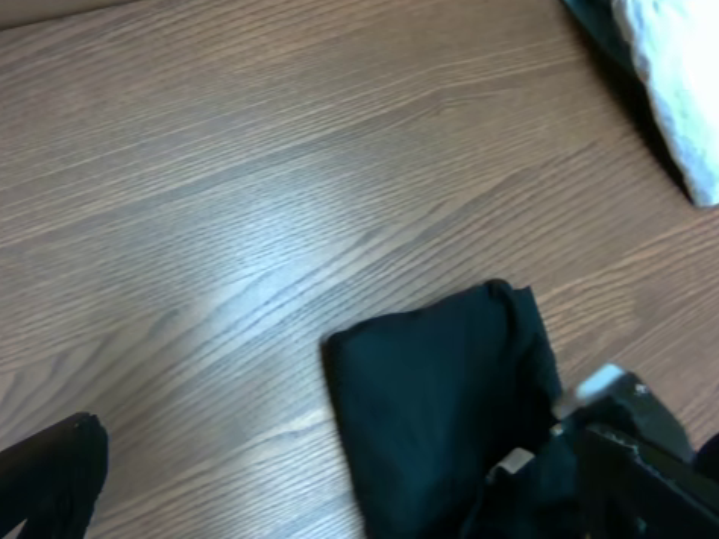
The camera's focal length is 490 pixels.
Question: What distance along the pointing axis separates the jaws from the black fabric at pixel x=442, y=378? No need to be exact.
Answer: Close to 26 cm.

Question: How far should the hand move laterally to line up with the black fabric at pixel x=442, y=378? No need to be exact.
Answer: About 8 cm right, I think.

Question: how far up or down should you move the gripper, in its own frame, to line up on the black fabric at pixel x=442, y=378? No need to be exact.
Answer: Go 19 cm down.

